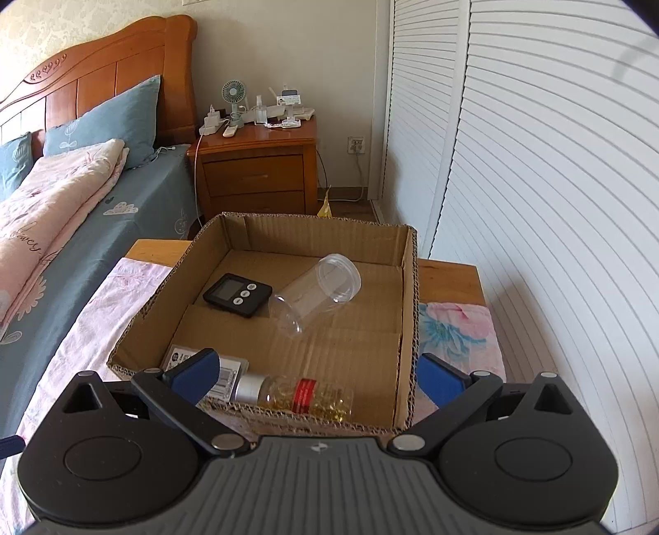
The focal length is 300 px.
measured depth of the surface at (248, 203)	116.4 cm
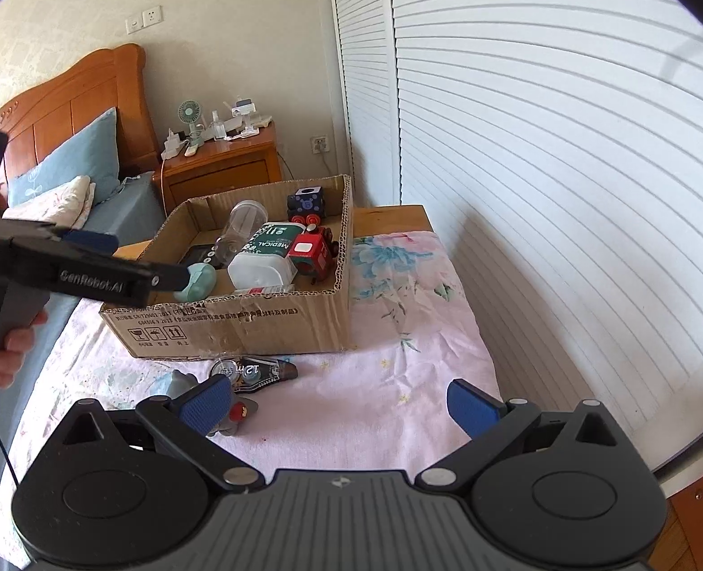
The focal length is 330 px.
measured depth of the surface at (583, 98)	22.6 cm
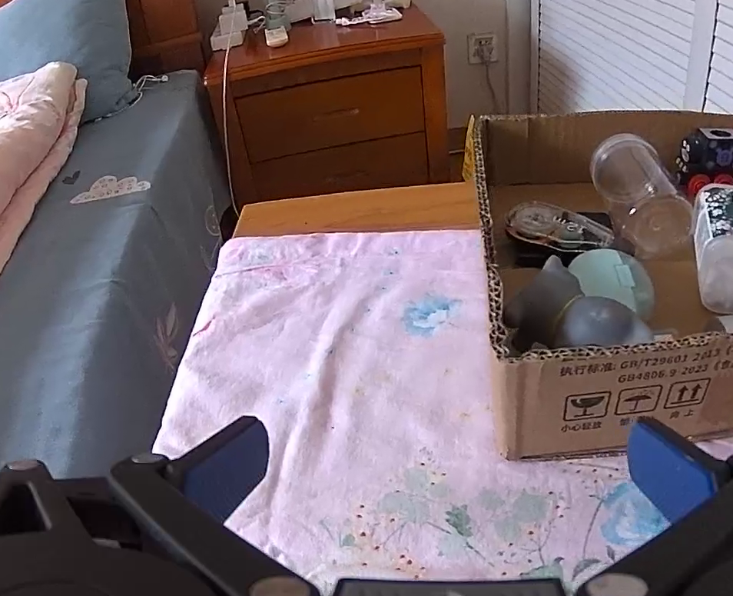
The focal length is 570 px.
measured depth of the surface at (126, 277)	62.6 cm
